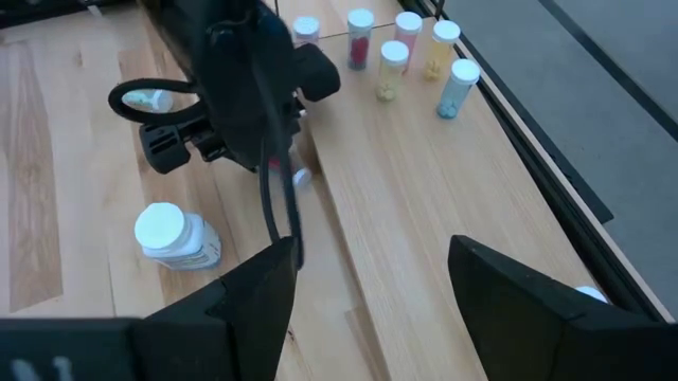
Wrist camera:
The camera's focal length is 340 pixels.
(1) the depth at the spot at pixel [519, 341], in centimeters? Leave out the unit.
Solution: 7
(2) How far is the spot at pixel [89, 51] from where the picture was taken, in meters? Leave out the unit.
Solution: 0.46
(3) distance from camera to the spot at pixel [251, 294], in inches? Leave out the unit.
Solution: 3
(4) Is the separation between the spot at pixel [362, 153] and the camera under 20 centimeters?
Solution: No.
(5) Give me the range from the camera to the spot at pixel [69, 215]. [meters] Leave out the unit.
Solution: 0.36
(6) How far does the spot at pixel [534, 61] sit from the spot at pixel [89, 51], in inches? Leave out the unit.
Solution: 68
